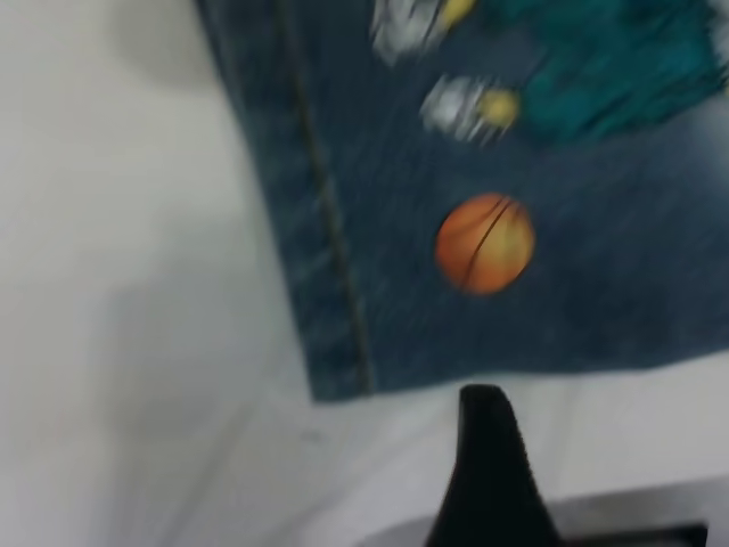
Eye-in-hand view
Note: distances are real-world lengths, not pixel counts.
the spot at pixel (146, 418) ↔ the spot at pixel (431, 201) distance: 105 millimetres
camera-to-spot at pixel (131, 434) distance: 208 millimetres
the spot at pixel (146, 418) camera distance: 207 millimetres
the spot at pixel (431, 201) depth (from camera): 194 millimetres
